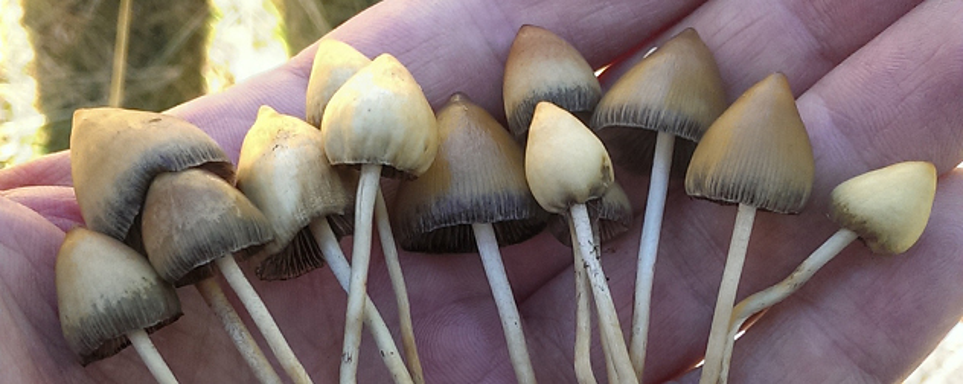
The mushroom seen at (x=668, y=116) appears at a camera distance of 166 mm.
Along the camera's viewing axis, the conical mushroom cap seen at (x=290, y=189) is 156 mm out.
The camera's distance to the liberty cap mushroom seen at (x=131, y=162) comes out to 152 mm.
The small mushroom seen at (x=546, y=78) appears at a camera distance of 170 mm.
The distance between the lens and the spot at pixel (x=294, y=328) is 176 mm.
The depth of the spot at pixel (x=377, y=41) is 186 mm.
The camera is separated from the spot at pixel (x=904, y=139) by 174 mm.
